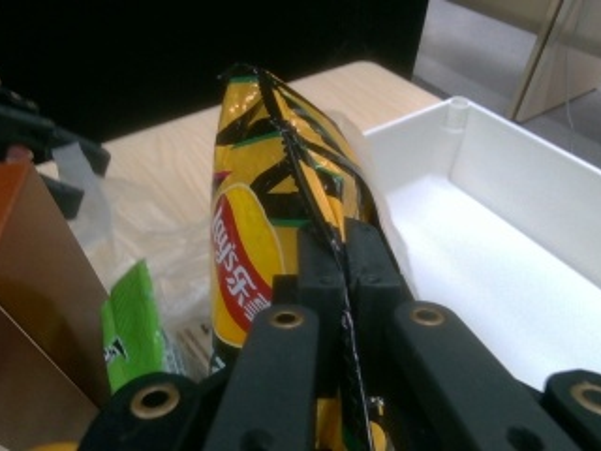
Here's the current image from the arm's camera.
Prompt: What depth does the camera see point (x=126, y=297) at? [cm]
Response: Point (x=126, y=297) sits 16.0 centimetres from the camera.

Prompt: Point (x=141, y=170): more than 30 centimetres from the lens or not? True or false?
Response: True

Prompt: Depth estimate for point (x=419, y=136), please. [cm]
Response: Point (x=419, y=136) sits 37.8 centimetres from the camera.

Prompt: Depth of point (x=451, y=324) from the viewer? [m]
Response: Seen from the camera, point (x=451, y=324) lies at a depth of 0.068 metres.

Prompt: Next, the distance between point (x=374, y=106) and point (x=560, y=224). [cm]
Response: From point (x=374, y=106) to point (x=560, y=224) it is 27.2 centimetres.

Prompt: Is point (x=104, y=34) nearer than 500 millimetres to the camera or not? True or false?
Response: False

